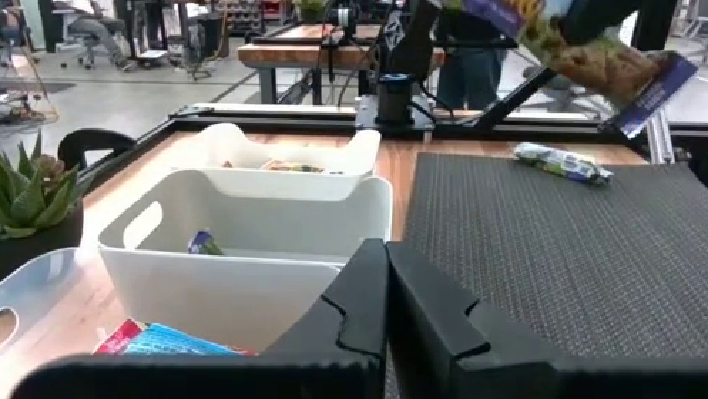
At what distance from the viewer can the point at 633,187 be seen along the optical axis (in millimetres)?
569

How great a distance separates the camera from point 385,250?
0.324 ft

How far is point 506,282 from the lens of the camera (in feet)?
1.289

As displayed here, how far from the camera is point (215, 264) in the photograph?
27.9 cm

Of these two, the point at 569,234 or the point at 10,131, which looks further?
the point at 10,131

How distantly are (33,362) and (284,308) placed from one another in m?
0.179

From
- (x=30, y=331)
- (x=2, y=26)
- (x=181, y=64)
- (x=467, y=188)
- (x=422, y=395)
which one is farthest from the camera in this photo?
(x=181, y=64)

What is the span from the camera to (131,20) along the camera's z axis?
4.292 m

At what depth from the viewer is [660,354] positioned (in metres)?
0.319

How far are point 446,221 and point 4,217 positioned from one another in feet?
1.292

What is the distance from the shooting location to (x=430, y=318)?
70 millimetres

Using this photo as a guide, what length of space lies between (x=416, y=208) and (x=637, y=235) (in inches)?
8.82

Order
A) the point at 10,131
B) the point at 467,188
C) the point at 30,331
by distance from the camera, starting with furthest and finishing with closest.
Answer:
the point at 10,131, the point at 467,188, the point at 30,331

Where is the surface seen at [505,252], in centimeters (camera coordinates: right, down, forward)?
(14.2, 5.0, 43.8)

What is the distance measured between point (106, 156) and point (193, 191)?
290mm

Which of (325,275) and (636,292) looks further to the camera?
(636,292)

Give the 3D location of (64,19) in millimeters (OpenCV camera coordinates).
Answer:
(-2722, -1696, 4222)

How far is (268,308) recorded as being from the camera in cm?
29.1

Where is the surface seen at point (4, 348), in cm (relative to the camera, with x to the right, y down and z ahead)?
(-24.4, 10.4, 32.0)

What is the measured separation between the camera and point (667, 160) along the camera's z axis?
0.643 m

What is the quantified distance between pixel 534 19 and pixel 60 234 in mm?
384

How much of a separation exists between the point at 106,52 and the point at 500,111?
4852mm

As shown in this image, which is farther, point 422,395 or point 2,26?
point 2,26
